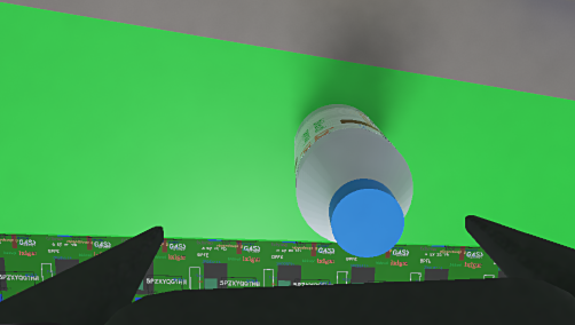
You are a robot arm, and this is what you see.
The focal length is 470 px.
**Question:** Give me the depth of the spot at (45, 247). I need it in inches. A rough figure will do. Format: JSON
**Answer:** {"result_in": 52}

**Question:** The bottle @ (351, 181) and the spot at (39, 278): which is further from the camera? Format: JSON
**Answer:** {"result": "spot at (39, 278)"}

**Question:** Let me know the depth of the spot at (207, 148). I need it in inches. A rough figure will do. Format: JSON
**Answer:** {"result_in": 13}

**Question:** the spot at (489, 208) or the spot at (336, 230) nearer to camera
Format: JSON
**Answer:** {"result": "spot at (336, 230)"}

